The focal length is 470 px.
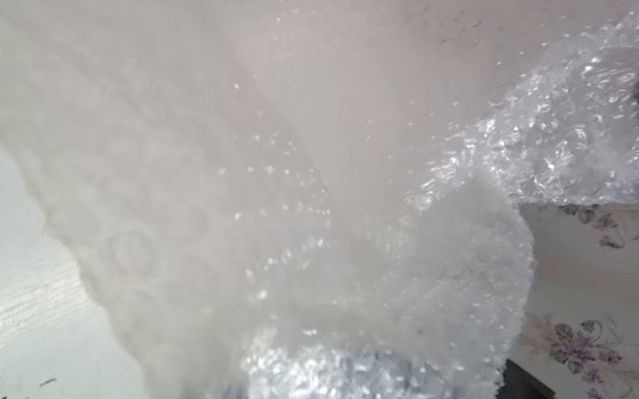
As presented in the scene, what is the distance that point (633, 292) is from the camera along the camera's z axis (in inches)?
29.74

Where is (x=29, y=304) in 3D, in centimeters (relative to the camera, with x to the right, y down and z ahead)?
(-16.7, 5.8, 25.3)

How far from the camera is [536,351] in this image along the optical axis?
0.862 metres

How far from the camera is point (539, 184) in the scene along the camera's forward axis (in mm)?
282

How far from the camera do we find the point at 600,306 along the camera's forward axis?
784 millimetres

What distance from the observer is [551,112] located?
0.901ft

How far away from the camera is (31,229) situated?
24.3 cm

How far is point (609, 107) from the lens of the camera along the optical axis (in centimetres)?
27.6

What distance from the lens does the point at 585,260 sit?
77.6 cm

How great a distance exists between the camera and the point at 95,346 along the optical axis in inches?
11.55

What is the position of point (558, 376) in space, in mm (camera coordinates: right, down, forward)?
(348, 244, 853)
